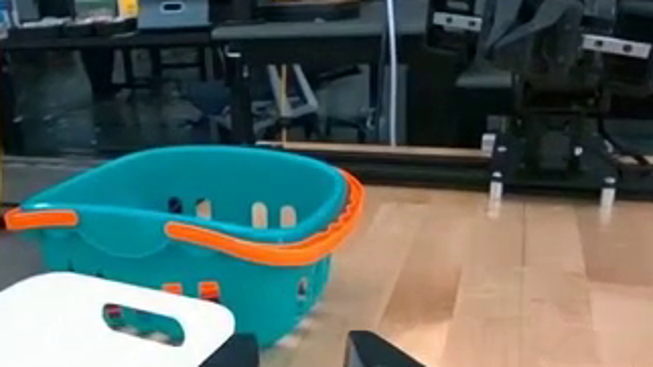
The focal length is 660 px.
Checking the spot at 130,96 against the spot at 550,61, the farther from the camera turns out to be the spot at 130,96.
Depth comparison of the spot at 325,114 and the spot at 291,361: the farther is the spot at 325,114.
The camera sees the spot at 388,181 at a depth of 774 mm.
The straight-line distance between the spot at 325,114 and the spot at 130,96 is 1203 mm.
The spot at 414,118 lies at roughly 1136 mm from the camera.
The distance between the camera and the spot at 629,169 comes out to 729 mm.
